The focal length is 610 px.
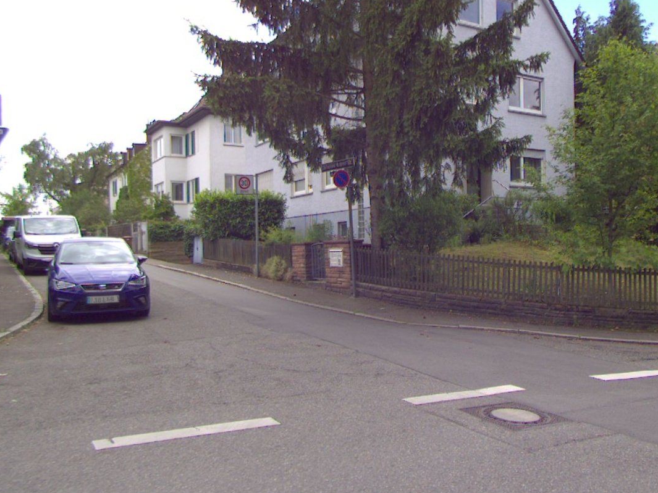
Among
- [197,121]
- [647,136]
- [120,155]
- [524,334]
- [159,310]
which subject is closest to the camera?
[524,334]

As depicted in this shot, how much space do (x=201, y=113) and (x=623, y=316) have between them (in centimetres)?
2944

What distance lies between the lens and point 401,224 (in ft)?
45.1

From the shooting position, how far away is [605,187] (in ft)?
41.4

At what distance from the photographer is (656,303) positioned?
12490 mm

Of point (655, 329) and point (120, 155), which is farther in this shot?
point (120, 155)

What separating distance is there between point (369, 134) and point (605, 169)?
202 inches

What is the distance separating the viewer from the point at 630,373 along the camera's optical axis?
24.3 ft

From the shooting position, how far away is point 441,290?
13.1 meters

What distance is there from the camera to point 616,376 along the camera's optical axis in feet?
23.8

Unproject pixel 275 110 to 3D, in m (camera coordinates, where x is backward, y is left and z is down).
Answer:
(-12.18, 1.06, -2.60)

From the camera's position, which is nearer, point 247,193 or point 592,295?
point 592,295

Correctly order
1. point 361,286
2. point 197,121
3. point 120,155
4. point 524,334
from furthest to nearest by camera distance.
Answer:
point 120,155
point 197,121
point 361,286
point 524,334

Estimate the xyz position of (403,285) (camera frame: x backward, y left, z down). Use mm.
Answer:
(-13581, -1668, 844)

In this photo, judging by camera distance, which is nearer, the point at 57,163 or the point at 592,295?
the point at 592,295

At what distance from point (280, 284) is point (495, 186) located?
10.6m

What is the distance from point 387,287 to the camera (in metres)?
13.8

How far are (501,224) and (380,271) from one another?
212 inches

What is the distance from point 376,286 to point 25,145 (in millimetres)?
63394

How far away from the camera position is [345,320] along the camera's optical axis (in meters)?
11.1

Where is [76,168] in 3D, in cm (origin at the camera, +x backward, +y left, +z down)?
(-6532, 2665, -790)

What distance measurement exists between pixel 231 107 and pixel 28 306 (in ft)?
17.3

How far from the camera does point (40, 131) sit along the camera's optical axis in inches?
2596
